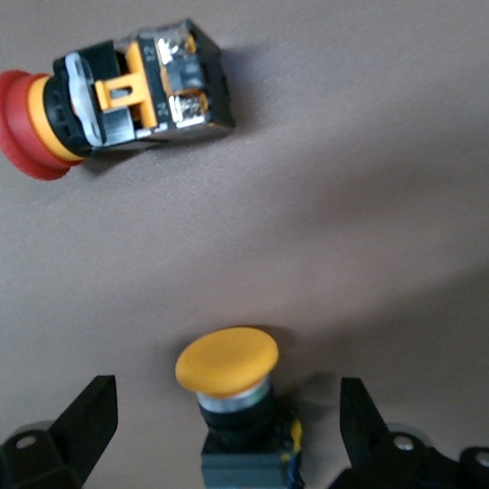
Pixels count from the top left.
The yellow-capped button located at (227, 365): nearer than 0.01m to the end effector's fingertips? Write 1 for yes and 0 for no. 0
